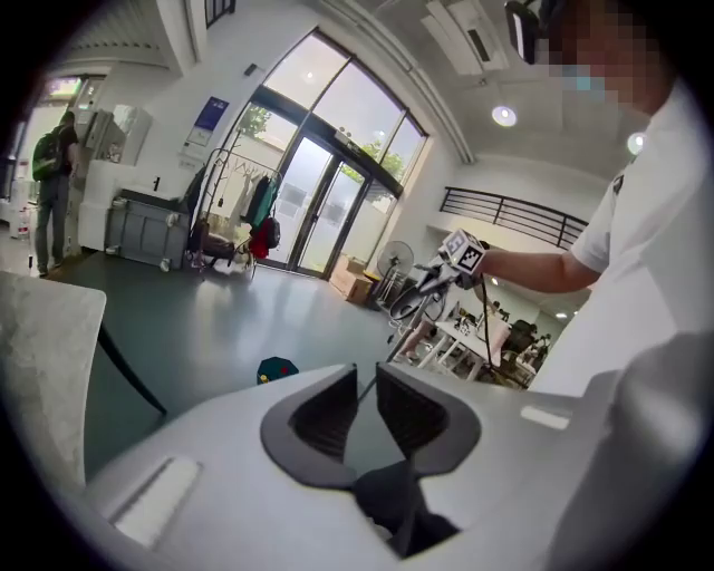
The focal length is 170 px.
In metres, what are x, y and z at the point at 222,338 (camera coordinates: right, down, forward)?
(-1.050, 0.417, 1.046)

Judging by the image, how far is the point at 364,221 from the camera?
3519 mm

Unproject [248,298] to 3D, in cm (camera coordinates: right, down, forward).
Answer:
(-125.2, 16.0, 168.6)

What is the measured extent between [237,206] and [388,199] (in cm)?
310.3

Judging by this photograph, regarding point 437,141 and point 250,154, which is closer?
point 250,154

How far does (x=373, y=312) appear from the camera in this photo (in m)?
3.083

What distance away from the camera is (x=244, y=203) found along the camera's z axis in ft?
5.644

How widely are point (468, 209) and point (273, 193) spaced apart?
14.129 ft

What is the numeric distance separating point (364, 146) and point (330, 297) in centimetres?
293.5

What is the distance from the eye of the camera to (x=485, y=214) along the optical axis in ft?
10.884

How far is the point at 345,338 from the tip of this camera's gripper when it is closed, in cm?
187.8

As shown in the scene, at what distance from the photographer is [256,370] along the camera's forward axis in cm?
97.5

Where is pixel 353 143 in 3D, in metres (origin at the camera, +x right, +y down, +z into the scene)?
(-0.126, -2.581, 2.554)

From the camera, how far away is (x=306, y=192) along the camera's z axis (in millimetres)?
2586

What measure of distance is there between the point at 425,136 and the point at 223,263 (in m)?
5.255

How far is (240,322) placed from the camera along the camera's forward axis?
1.301m

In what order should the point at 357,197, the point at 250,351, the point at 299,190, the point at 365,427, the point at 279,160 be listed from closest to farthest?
the point at 365,427 → the point at 250,351 → the point at 279,160 → the point at 299,190 → the point at 357,197

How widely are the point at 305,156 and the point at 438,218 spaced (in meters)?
3.524

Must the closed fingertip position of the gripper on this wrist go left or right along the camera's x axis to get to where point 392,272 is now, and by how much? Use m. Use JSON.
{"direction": "right", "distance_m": 0.656}

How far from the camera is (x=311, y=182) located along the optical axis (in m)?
2.561

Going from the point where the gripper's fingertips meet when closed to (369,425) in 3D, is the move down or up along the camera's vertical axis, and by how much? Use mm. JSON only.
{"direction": "down", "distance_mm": 920}

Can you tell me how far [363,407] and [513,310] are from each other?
516.4cm

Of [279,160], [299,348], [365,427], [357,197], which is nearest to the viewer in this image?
[365,427]

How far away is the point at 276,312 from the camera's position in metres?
1.713

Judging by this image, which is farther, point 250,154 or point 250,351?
point 250,154

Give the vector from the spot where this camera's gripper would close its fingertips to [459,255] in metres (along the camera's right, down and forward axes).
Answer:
(0.206, -0.114, 0.222)
